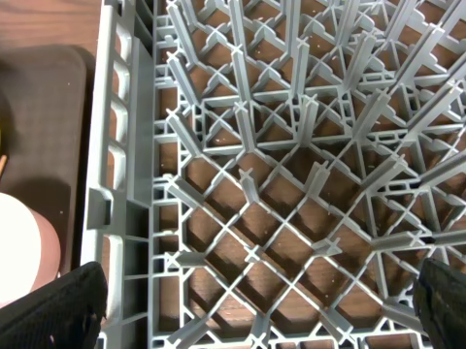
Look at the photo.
How deep is the brown tray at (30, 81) relative to the fingertips, in the gripper's pointing direction?
Answer:
Roughly 300mm.
Where does the brown tray sit, left or right, with respect to the gripper?
Answer:
The brown tray? left.
